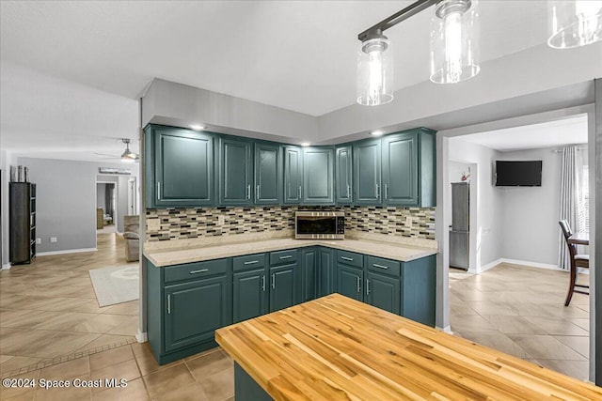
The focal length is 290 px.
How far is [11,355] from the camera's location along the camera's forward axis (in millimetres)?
2697

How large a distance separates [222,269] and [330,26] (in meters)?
2.24

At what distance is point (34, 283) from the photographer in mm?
4902

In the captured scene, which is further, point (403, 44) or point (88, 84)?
point (88, 84)

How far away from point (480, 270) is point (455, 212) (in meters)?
1.21

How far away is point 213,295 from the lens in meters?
2.77

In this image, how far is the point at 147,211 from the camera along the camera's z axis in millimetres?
2996

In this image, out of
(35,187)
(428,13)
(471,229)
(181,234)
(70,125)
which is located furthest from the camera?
(35,187)

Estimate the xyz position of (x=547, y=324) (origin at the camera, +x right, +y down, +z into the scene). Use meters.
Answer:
(2.89, 1.45, 3.40)

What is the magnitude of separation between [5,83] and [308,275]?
351 centimetres

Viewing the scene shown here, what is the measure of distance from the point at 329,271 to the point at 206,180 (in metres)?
1.77

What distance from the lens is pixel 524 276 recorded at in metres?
5.38

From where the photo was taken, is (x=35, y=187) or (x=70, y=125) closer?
(x=70, y=125)

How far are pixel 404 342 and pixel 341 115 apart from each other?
278cm

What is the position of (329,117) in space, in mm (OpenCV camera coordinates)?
(357, -1031, 3615)

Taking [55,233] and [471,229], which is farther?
[55,233]

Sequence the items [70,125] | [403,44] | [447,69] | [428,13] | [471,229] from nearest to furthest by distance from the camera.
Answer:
[447,69] < [428,13] < [403,44] < [70,125] < [471,229]

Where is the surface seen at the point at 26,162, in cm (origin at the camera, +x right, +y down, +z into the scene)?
(-656, -90, 695)

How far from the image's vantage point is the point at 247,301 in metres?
3.01

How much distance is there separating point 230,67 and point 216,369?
100 inches

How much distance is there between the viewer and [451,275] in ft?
17.9

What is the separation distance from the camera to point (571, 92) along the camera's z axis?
2.04m

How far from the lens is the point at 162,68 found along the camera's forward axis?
2.33 metres
